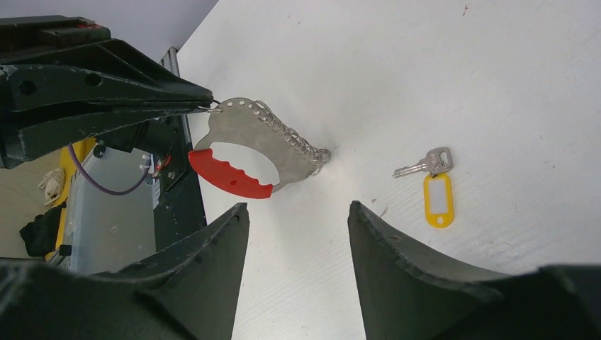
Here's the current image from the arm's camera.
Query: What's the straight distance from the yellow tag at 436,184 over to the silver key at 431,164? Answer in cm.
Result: 1.9cm
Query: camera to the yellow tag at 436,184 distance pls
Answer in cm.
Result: 26.3cm
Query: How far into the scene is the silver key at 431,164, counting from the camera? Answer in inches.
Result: 10.7in
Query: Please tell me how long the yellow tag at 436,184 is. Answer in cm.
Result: 4.5cm
